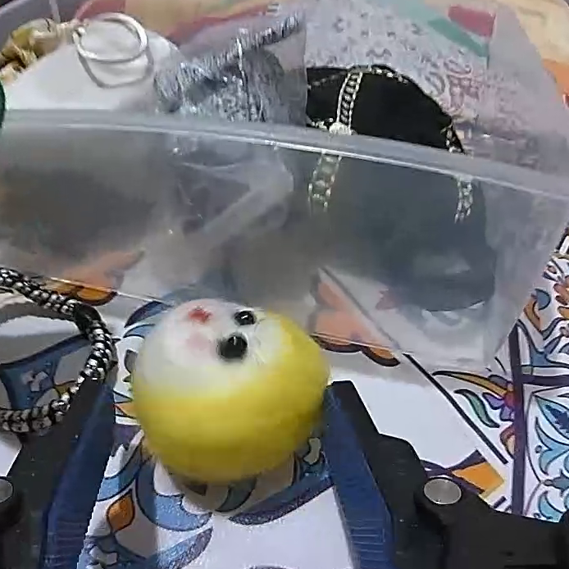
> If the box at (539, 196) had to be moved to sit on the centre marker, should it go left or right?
left
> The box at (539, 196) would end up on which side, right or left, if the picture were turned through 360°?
right
